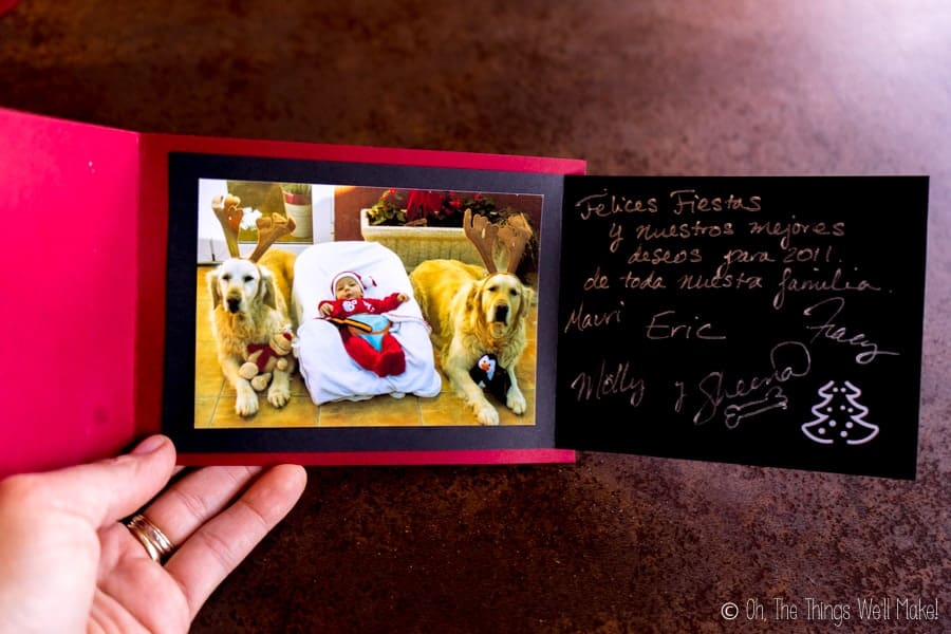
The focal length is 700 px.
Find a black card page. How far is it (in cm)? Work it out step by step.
Location: (745, 319)
Opposite edges: (561, 310), (919, 329)
Span in the image = √((919 − 561)² + (329 − 310)²) = 359 px
True span ≈ 15.8 cm
Depth = focal length × true span / span in the image = 700 × 15.8 / 359 = 30.8 cm
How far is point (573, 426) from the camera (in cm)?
31.8
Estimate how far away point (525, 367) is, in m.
0.320
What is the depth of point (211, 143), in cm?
30.4
